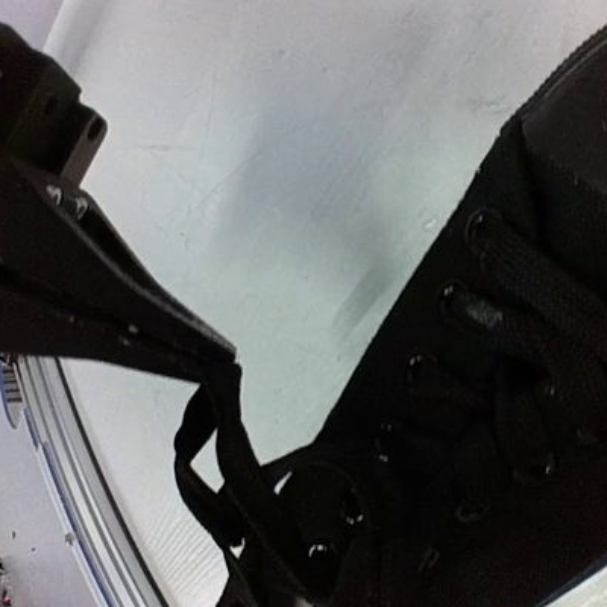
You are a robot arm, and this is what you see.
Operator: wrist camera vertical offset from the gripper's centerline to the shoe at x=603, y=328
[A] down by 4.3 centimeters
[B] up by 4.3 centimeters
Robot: [B] up by 4.3 centimeters
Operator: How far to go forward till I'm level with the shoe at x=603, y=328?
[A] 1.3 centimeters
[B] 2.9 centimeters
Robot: [A] 1.3 centimeters
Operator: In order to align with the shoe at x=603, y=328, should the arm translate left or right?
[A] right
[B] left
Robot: [A] right
